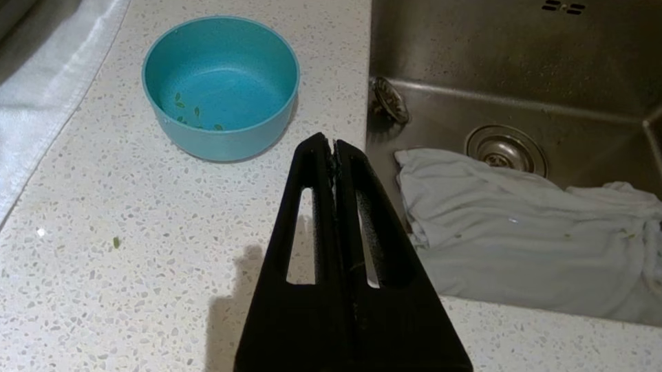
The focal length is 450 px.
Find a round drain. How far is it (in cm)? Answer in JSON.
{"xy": [499, 144], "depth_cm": 64.5}
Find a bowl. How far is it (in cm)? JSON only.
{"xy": [221, 65], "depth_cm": 36.8}
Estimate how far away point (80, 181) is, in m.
0.320
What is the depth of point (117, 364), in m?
0.261
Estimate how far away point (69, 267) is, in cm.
28.6
